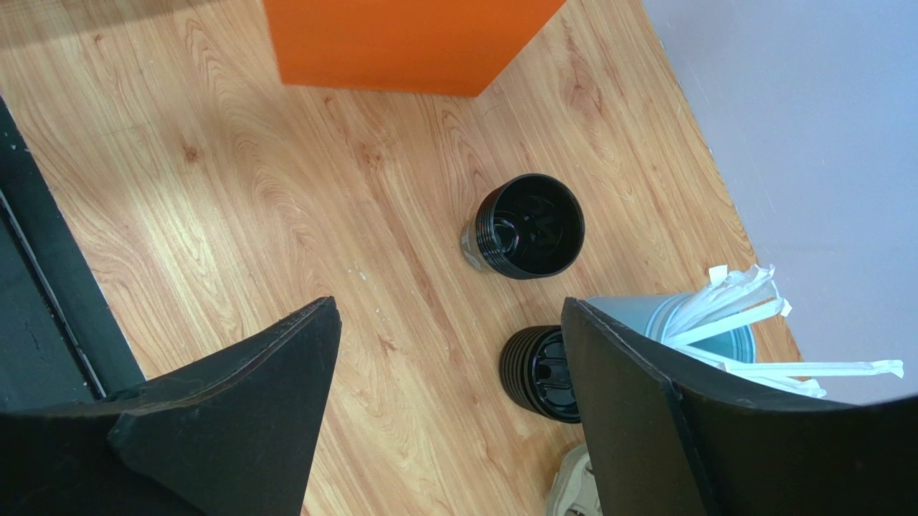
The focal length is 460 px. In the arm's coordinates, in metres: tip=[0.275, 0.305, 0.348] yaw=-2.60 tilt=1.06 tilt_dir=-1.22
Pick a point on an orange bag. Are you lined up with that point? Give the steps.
Orange bag: at (409, 43)
Going straight down, the gripper lands at: (347, 321)
Gap right in the picture ≈ 0.036 m
Gap up in the picture ≈ 0.243 m
Picture right, in the arm's axes = (cos(yaw), sin(yaw)) = (cos(-2.60), sin(-2.60)) = (-0.857, -0.516)
Picture up, in the arm's axes = (-sin(yaw), cos(yaw)) = (0.516, -0.857)
Move = gap right × picture right + gap up × picture up = 0.036 × (-0.857, -0.516) + 0.243 × (0.516, -0.857) = (0.095, -0.227) m
New position = tip + move = (0.275, 0.305) + (0.095, -0.227) = (0.370, 0.078) m
Length of the move = √(0.095² + (-0.227)²) = 0.246 m
Lined up (within 0.02 m)? 0.246 ≥ 0.02, so no
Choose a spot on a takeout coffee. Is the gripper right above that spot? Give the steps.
Takeout coffee: at (528, 226)
Going straight down, the gripper lands at: (347, 321)
Gap right in the picture ≈ 0.170 m
Gap up in the picture ≈ 0.095 m
Picture right, in the arm's axes = (cos(yaw), sin(yaw)) = (cos(-2.60), sin(-2.60)) = (-0.857, -0.516)
Picture up, in the arm's axes = (-sin(yaw), cos(yaw)) = (0.516, -0.857)
Move = gap right × picture right + gap up × picture up = 0.170 × (-0.857, -0.516) + 0.095 × (0.516, -0.857) = (-0.097, -0.169) m
New position = tip + move = (0.275, 0.305) + (-0.097, -0.169) = (0.178, 0.136) m
Length of the move = √((-0.097)² + (-0.169)²) = 0.195 m
Lined up (within 0.02 m)? 0.195 ≥ 0.02, so no
